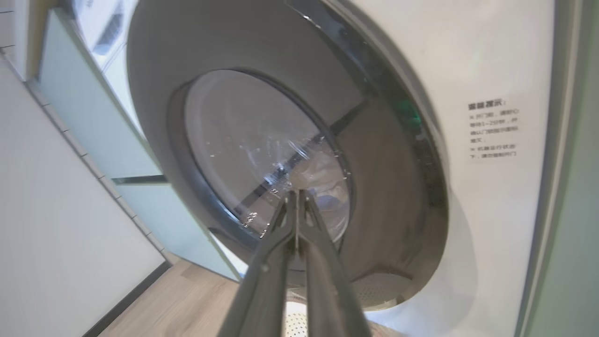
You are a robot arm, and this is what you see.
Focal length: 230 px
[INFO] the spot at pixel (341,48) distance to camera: 5.9 in
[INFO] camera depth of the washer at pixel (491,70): 5.4 in
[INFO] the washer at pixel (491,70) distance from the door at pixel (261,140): 8.6 in
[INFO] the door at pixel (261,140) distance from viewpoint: 11.0 in
